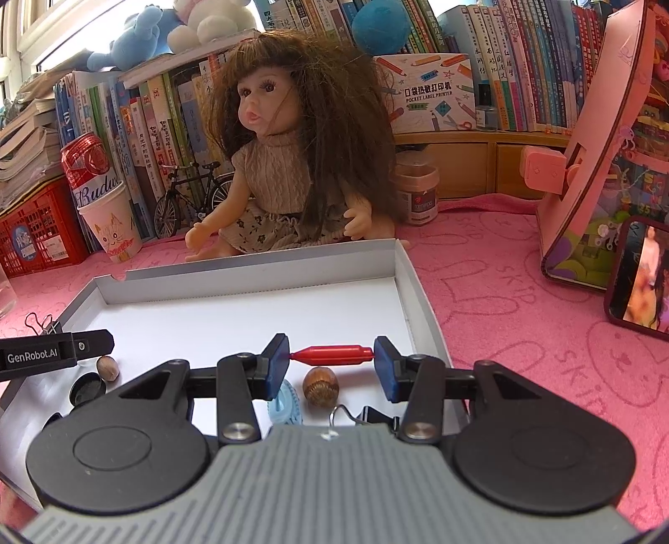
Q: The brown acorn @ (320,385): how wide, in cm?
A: About 1.9 centimetres.
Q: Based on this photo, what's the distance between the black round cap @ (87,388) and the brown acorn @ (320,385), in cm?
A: 17.3 centimetres or so.
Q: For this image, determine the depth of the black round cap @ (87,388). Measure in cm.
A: About 16.2 centimetres.
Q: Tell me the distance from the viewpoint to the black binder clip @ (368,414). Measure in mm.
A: It's 135 millimetres away.
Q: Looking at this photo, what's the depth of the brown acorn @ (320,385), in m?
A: Roughly 0.152 metres.
